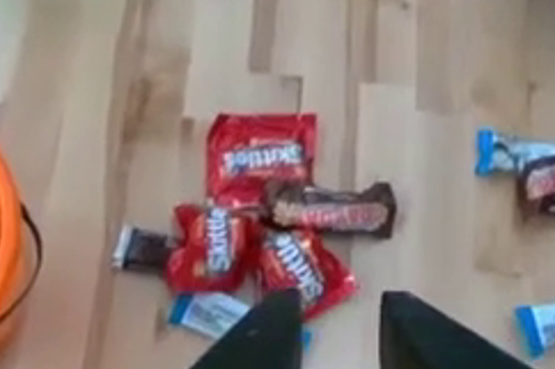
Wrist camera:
Sorting the dark brown candy bar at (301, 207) and the red packet at (260, 143) by pixel row counted from the top, largest first, which ends up first in the list: the dark brown candy bar or the red packet at (260, 143)? Answer: the dark brown candy bar
If y increases upward from the bottom of the image, is the y of the red packet at (260, 143) minus the y of the dark brown candy bar negative or positive? Answer: positive
